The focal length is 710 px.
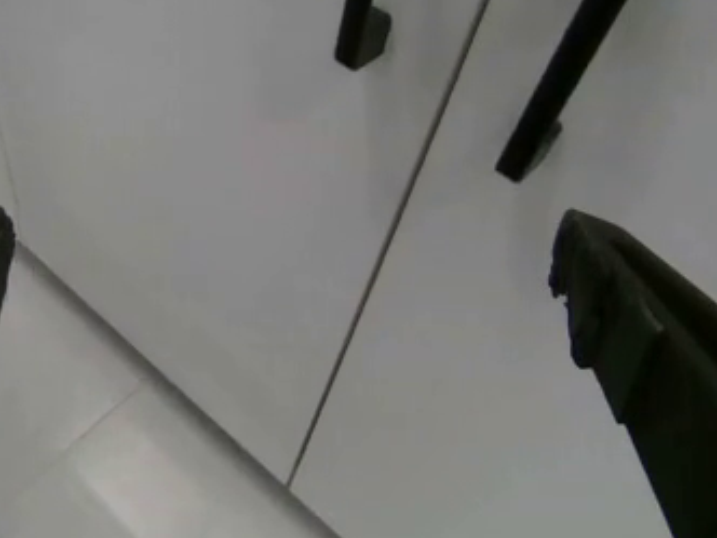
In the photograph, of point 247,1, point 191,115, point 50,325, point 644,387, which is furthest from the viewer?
point 50,325

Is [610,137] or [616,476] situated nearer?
[610,137]

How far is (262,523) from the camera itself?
0.725 metres

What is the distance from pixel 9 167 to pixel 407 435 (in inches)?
18.63

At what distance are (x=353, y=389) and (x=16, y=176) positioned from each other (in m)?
0.419

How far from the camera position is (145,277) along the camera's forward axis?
58.2cm

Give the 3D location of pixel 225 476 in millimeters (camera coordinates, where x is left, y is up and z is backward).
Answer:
(145, -221, -743)

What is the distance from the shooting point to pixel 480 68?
0.263 meters

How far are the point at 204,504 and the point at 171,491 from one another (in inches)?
1.45

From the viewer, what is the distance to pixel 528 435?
37.2 centimetres

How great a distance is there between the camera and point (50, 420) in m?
0.741

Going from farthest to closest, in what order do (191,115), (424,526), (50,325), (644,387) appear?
(50,325) > (424,526) > (191,115) > (644,387)

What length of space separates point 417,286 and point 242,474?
1.534ft

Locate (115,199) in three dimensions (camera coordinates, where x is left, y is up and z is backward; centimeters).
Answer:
(19.3, 5.4, -53.2)

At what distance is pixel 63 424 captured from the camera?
0.741 meters

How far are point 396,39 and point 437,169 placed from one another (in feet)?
0.188

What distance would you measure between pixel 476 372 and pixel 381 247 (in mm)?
79

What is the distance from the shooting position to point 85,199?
1.873 ft

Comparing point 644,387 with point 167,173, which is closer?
point 644,387

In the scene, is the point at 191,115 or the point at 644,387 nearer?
the point at 644,387

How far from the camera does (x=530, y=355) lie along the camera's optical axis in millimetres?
337

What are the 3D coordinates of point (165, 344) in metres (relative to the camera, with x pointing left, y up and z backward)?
(0.183, -0.071, -0.642)

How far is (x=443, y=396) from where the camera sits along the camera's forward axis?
0.400 metres
